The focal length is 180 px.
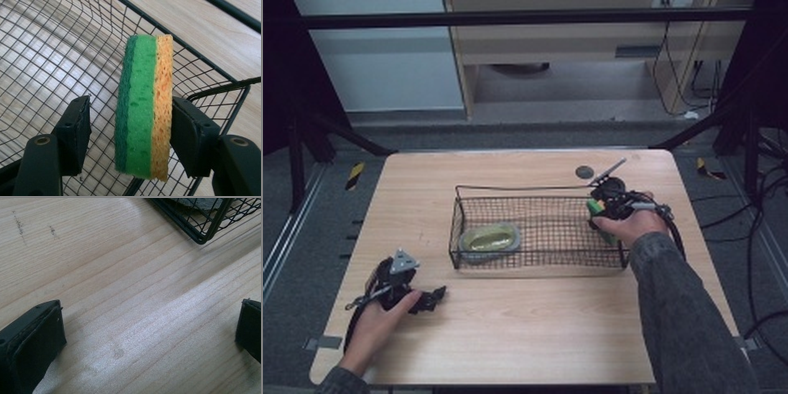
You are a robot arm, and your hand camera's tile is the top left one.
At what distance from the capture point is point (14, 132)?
6.41 inches

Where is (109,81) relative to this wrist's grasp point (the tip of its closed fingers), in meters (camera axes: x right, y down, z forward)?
(-0.021, -0.023, 0.075)

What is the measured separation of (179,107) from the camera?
9.0 cm

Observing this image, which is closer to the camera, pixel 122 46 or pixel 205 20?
pixel 122 46

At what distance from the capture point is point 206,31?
0.219 meters

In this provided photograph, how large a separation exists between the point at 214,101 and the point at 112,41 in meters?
0.133

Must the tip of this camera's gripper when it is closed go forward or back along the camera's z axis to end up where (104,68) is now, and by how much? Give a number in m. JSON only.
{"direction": "forward", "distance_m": 0.076}

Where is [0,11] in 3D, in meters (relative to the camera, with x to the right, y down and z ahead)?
(-0.141, -0.094, 0.178)

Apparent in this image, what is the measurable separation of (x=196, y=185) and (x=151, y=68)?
73 mm

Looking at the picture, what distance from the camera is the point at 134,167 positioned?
0.325ft

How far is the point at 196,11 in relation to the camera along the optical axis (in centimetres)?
22.1

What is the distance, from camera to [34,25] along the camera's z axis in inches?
7.17

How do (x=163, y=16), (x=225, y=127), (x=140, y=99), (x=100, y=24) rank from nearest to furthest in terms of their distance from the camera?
1. (x=140, y=99)
2. (x=225, y=127)
3. (x=100, y=24)
4. (x=163, y=16)

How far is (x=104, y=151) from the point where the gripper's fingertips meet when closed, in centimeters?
8.2

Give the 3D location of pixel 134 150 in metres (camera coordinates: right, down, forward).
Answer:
(0.002, 0.029, 0.097)

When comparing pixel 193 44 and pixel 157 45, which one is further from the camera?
pixel 193 44

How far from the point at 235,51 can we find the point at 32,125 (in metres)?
0.242

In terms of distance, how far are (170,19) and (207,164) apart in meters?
0.184

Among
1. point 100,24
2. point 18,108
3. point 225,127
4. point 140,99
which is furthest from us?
point 100,24

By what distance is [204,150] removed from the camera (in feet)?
0.235

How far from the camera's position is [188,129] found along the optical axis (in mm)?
77

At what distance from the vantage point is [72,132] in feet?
0.226

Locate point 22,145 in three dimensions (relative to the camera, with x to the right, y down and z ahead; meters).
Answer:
(-0.106, 0.047, 0.164)

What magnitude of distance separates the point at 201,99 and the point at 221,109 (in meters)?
0.026

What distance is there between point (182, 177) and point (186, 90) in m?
0.092

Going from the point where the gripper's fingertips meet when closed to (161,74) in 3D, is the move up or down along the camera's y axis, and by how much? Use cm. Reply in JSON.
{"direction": "up", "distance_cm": 1.9}

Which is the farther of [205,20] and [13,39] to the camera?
[205,20]
